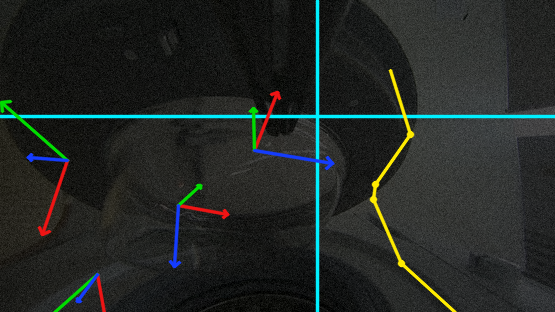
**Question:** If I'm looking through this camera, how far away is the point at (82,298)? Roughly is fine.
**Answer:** Approx. 0.27 m

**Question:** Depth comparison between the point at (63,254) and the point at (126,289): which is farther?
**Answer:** The point at (63,254)

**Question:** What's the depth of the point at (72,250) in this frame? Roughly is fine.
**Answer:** Approx. 0.38 m

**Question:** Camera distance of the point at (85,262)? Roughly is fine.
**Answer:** Approx. 0.35 m

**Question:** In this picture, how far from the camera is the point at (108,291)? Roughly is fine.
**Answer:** Approx. 0.29 m

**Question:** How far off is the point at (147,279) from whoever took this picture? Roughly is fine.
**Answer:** Approx. 0.32 m

